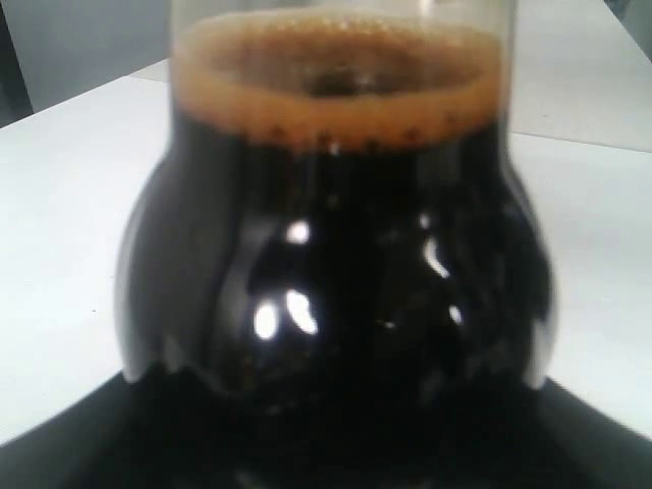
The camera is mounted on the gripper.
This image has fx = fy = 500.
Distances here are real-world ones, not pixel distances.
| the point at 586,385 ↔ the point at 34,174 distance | 44 centimetres |
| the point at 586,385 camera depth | 26 centimetres |
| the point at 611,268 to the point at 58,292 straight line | 35 centimetres |
